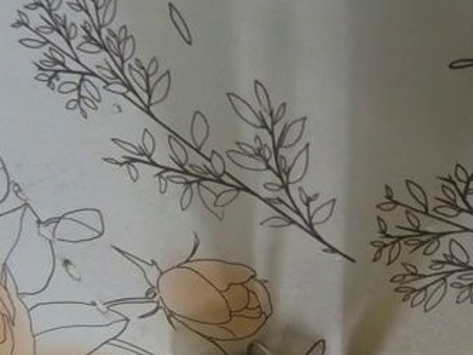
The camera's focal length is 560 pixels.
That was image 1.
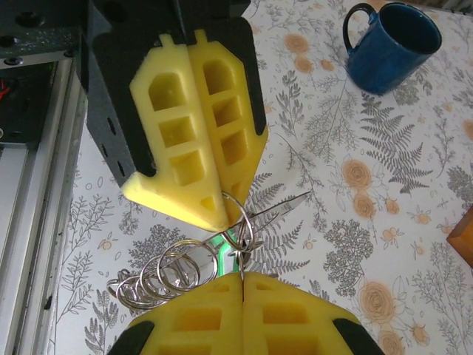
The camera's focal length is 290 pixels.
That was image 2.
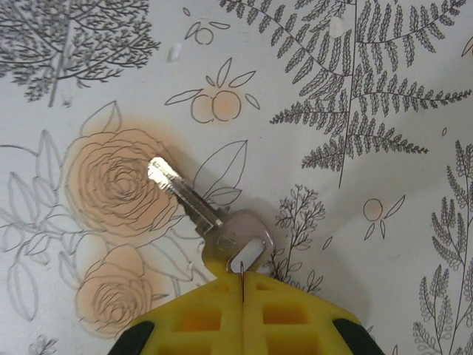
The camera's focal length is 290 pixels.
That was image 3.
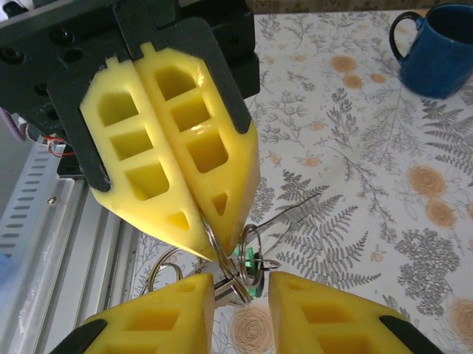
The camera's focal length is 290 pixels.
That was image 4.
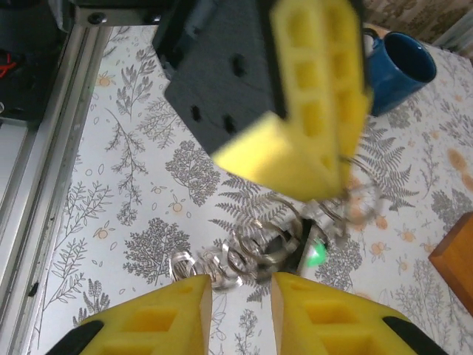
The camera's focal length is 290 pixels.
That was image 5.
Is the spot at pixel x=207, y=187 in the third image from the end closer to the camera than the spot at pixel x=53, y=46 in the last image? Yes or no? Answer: Yes.
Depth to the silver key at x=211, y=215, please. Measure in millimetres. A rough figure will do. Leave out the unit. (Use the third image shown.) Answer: 101
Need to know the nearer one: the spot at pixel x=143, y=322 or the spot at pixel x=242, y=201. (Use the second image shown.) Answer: spot at pixel x=143, y=322
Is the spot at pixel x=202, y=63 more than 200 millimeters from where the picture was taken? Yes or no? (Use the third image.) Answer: No.
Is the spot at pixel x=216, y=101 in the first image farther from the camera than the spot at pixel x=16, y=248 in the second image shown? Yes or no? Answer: No.
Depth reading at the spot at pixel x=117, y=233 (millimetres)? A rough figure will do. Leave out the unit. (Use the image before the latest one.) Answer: 308
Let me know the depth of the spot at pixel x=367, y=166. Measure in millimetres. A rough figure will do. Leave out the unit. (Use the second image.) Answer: 369
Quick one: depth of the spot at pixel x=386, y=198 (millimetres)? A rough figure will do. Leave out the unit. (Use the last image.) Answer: 388
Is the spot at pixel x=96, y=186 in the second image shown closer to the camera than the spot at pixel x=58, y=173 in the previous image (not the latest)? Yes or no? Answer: Yes.
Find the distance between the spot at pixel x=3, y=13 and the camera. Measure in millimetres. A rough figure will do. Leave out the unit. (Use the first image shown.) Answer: 83
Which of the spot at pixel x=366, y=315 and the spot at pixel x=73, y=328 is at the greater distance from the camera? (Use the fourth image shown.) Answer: spot at pixel x=73, y=328
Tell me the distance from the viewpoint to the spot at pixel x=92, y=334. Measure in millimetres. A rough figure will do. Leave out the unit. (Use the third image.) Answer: 100
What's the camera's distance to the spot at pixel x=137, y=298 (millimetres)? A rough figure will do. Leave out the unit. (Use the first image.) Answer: 96
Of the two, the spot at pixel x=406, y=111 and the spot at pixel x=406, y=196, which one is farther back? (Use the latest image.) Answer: spot at pixel x=406, y=111
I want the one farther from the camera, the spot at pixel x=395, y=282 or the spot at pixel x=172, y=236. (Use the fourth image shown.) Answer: spot at pixel x=395, y=282
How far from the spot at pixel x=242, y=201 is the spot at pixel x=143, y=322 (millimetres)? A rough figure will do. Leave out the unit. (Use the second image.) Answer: 53
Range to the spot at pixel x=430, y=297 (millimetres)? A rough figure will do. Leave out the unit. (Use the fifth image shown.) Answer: 347
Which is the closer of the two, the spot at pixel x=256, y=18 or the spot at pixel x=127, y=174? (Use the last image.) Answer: spot at pixel x=256, y=18
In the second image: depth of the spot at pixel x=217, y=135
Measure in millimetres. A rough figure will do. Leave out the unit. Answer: 95
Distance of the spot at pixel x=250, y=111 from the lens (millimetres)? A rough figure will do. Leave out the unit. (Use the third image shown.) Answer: 101
